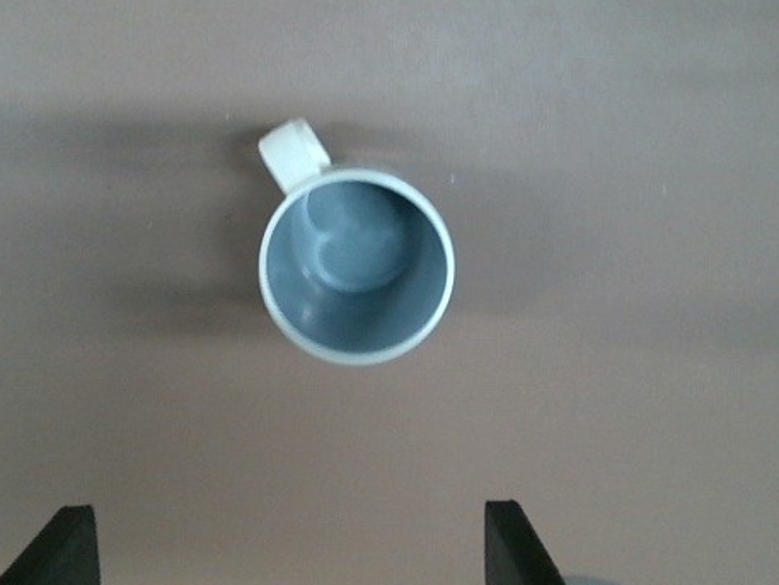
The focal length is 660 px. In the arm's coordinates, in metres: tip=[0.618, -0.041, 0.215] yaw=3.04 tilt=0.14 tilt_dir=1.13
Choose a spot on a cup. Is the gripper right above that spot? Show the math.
Cup: at (357, 251)
Where the gripper would land: (323, 332)
Gap right in the picture: about 0.015 m
Gap up in the picture: about 0.020 m
Picture right, in the arm's axes = (cos(yaw), sin(yaw)) = (cos(3.04), sin(3.04)) = (-0.995, 0.101)
Picture up, in the arm's axes = (-sin(yaw), cos(yaw)) = (-0.101, -0.995)
Move = gap right * picture right + gap up * picture up = 0.015 * (-0.995, 0.101) + 0.020 * (-0.101, -0.995) = (-0.017, -0.018) m
Goal = tip + move = (0.618, -0.041) + (-0.017, -0.018) = (0.601, -0.059) m
Distance to move = sqrt((-0.017)^2 + (-0.018)^2) = 0.025 m
Lined up (within 0.02 m)? 0.025 >= 0.02, so no
